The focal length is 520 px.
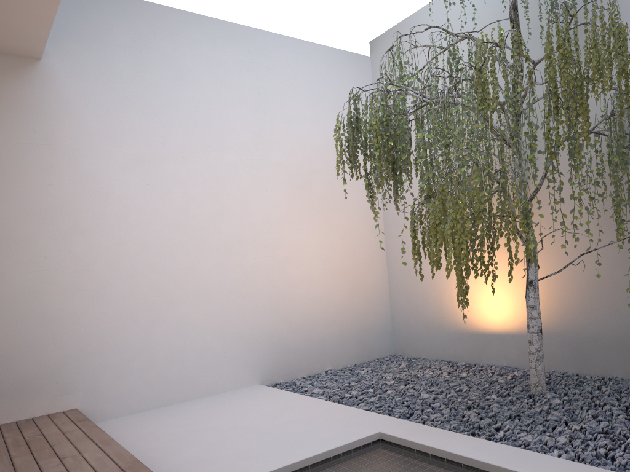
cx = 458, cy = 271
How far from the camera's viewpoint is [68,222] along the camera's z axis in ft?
12.1

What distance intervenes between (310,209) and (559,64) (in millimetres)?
3158

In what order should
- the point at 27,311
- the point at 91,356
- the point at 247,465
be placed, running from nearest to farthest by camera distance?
1. the point at 247,465
2. the point at 27,311
3. the point at 91,356

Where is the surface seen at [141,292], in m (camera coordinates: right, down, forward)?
(-2.45, 0.16, 3.97)

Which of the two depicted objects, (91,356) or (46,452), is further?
(91,356)

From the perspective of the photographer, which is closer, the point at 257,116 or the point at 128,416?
the point at 128,416

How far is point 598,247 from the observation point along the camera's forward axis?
338 cm

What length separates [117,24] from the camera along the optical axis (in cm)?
394

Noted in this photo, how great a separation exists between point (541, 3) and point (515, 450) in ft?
9.71

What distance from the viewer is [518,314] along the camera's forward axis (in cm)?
432

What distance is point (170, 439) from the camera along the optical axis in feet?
10.3

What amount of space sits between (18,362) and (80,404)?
0.47m

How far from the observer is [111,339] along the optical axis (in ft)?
12.6

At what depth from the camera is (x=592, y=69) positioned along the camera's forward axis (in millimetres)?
2410

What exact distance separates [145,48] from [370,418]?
342 centimetres

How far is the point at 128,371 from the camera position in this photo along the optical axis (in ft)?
12.8

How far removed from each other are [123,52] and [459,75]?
104 inches

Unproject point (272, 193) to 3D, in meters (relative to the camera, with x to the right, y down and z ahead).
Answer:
(-1.73, -0.71, 4.73)

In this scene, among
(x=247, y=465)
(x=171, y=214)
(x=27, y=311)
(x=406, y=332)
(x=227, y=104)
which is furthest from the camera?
(x=406, y=332)

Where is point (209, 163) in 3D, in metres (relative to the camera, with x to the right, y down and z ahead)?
(-2.13, -0.90, 4.36)

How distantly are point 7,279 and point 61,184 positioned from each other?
732 millimetres

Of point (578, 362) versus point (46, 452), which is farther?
point (578, 362)

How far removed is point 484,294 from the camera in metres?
4.58
